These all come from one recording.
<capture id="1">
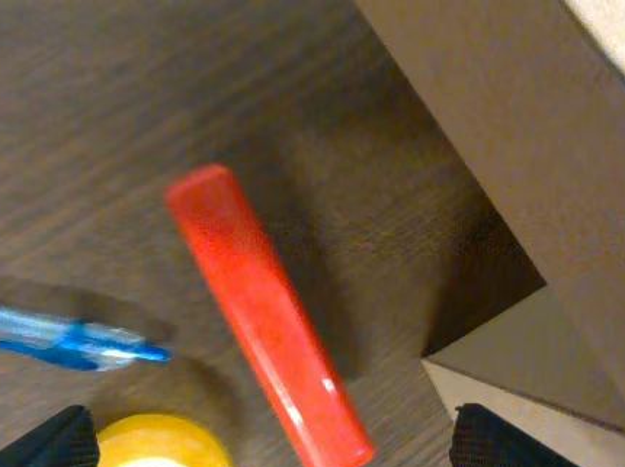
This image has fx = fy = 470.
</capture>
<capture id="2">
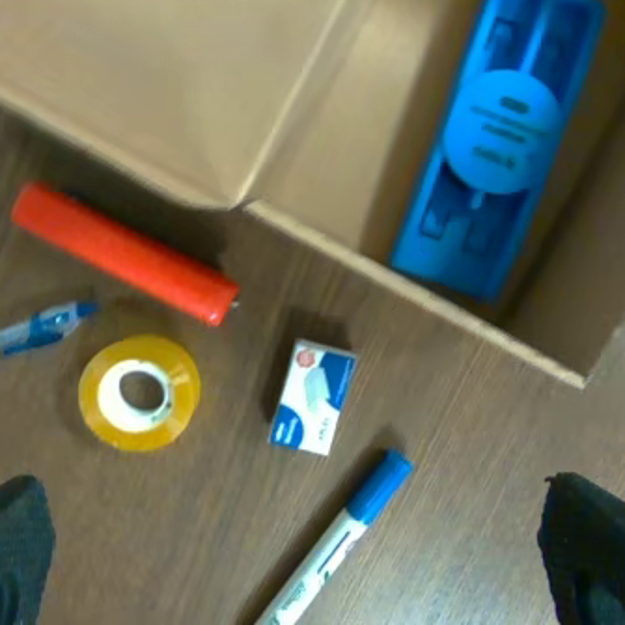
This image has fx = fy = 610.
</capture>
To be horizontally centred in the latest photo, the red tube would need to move right.
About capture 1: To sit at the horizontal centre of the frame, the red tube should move right.
